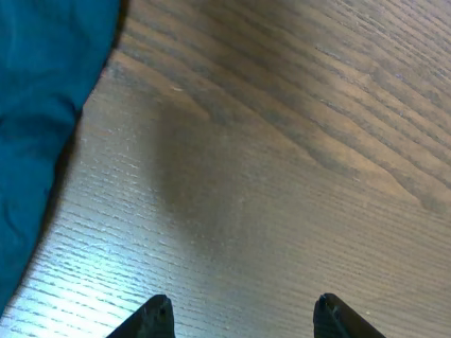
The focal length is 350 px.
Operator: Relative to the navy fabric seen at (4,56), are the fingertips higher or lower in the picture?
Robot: Lower.
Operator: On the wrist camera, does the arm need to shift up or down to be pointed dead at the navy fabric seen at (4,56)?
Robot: Up.
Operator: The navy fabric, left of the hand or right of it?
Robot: Left.
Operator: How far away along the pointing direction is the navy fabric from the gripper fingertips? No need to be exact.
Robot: About 4 in.
